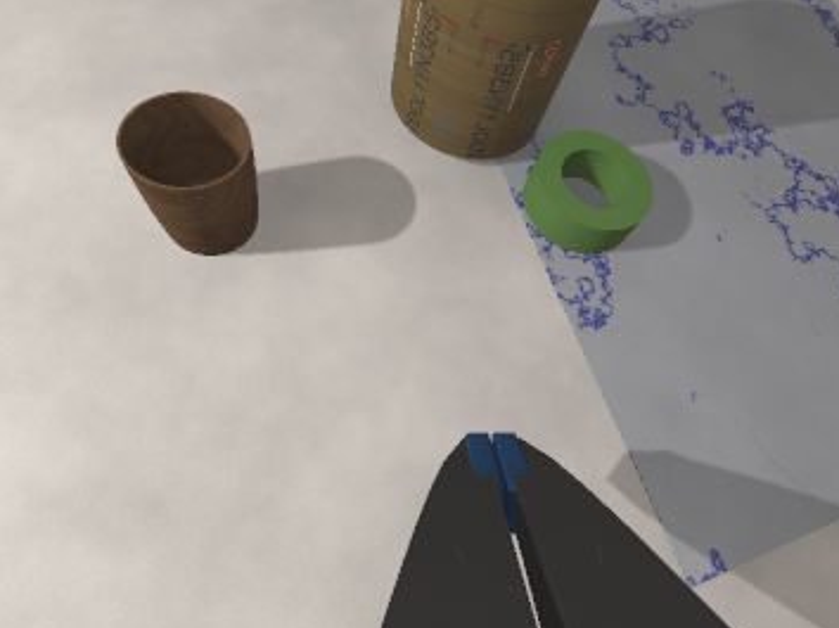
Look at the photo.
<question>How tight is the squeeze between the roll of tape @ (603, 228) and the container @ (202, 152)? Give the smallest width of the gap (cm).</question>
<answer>11.5 cm.</answer>
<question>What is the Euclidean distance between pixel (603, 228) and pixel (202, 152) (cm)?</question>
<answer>16.3 cm.</answer>
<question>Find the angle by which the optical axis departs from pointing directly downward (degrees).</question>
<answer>27°.</answer>
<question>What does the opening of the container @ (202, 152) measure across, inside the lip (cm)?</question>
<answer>3.9 cm.</answer>
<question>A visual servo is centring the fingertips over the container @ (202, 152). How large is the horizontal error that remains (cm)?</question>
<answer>14.0 cm.</answer>
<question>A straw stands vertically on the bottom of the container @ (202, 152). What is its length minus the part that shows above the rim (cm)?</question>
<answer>4.1 cm.</answer>
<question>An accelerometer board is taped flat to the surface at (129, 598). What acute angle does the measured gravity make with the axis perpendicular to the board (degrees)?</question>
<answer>0°.</answer>
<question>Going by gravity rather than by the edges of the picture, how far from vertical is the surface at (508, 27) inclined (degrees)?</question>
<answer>0°.</answer>
